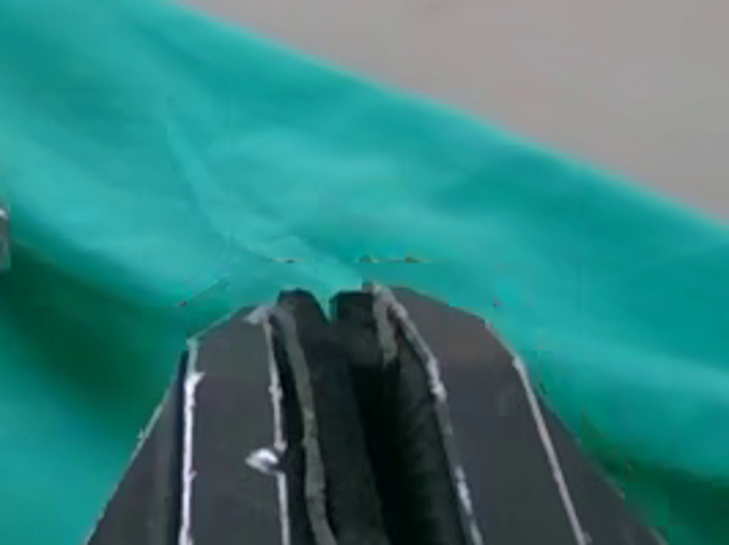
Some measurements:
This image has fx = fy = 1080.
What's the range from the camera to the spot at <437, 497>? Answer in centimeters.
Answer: 6.8 cm.
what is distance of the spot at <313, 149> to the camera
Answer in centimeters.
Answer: 21.0 cm.
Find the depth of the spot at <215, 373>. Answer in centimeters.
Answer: 7.7 cm.
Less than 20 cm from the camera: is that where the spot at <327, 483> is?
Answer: Yes.
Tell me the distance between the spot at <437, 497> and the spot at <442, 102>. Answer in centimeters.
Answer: 18.4 cm.
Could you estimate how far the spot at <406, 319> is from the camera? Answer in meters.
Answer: 0.082 m.
